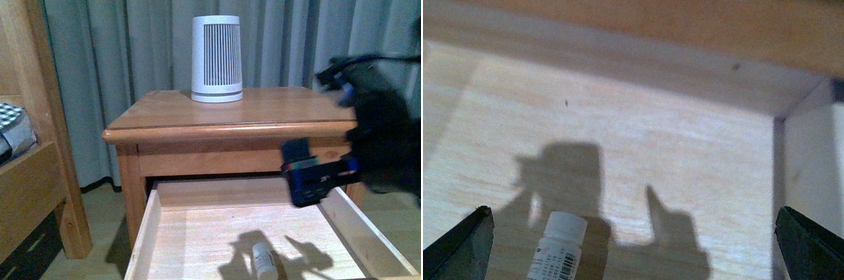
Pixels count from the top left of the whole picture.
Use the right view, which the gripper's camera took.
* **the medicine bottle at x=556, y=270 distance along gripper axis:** 68 millimetres
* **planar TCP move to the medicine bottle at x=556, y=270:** left: 37 millimetres, down: 104 millimetres
